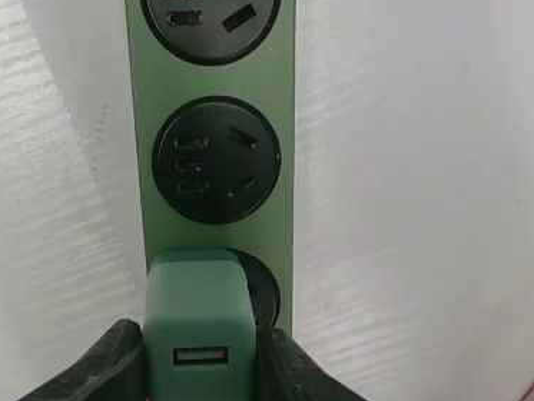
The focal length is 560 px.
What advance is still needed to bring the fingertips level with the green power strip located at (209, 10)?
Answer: Still 0.060 meters.
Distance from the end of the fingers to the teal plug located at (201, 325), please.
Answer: I estimate 0.024 meters.
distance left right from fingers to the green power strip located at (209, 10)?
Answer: Probably 0.002 meters to the right.
